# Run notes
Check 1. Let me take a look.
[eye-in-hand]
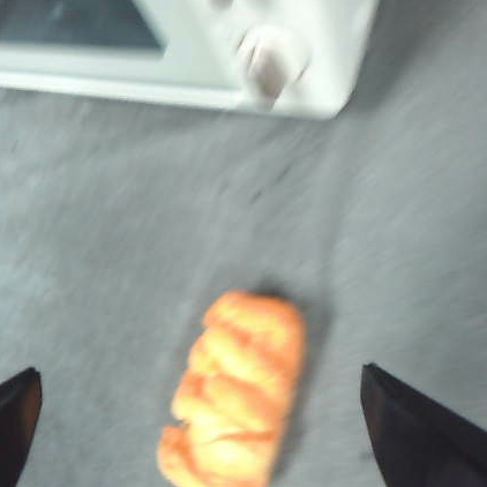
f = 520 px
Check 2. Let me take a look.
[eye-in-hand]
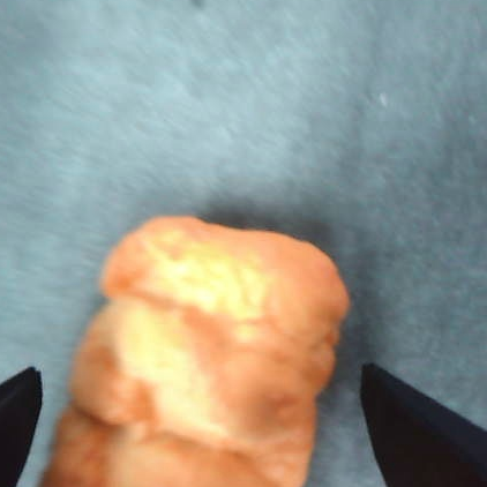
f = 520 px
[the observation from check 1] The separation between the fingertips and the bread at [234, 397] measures 5 inches.
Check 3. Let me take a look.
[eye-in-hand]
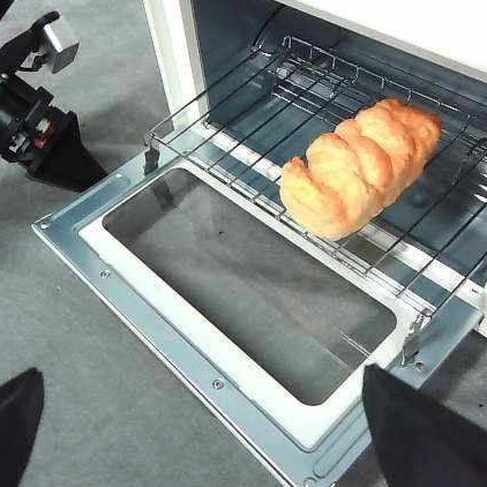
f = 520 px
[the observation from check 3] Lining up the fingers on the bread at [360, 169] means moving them 4 inches right and 0 inches up.
